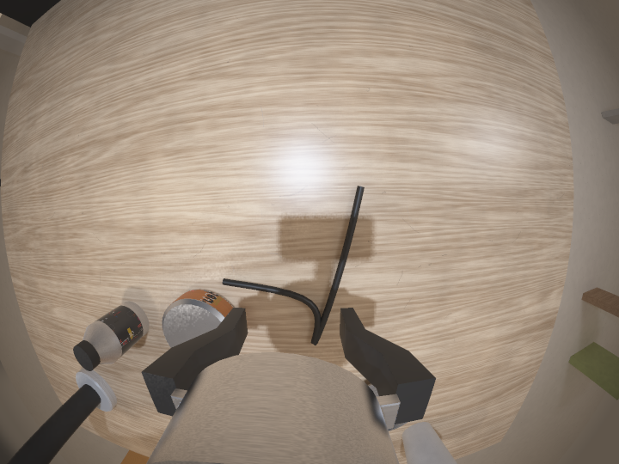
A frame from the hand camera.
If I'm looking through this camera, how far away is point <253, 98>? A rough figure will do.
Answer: I'd say 23cm.
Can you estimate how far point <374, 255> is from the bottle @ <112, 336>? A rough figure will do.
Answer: I get 29cm.
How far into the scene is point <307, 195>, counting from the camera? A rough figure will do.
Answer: Its depth is about 24cm.
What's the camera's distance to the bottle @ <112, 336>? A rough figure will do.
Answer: About 19cm.
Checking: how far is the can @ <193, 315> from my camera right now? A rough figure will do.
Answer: 22cm, roughly.
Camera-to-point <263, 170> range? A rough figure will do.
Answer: It's about 24cm away.
